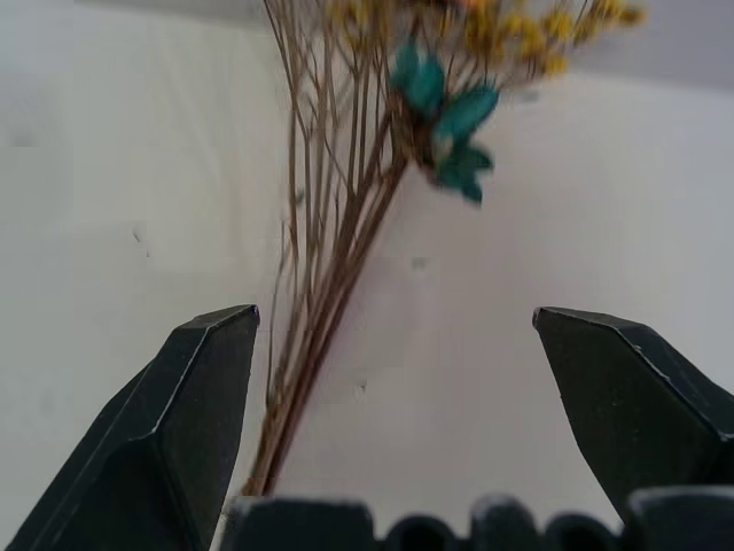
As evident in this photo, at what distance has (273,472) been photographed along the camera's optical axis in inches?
5.23

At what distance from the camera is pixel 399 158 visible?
173 millimetres

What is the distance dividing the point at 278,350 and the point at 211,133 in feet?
0.29

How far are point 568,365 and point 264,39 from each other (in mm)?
181

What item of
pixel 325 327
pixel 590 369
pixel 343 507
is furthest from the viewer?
pixel 325 327

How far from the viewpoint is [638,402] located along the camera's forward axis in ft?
0.23

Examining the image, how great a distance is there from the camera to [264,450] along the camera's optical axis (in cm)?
13.6

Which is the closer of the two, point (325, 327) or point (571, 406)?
point (571, 406)

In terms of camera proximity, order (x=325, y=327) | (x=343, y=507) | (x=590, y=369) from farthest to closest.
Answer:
(x=325, y=327) > (x=590, y=369) > (x=343, y=507)

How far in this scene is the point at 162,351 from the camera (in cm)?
7.2

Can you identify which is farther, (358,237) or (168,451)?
(358,237)

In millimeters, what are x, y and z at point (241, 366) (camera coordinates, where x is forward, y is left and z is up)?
(92, 24, -19)

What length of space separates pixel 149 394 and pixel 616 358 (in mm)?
74

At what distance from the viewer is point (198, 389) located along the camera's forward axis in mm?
69

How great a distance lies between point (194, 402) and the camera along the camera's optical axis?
67 millimetres

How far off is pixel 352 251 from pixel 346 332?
0.097 feet

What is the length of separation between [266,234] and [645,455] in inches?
5.05

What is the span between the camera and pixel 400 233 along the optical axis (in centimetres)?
17.3

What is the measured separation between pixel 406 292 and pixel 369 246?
0.071ft

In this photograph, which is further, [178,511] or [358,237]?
[358,237]

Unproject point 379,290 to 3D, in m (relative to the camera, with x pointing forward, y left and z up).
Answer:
(0.163, -0.006, -0.006)

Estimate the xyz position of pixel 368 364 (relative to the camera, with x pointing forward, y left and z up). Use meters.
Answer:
(0.151, -0.002, -0.030)

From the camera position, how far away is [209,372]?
2.88 inches
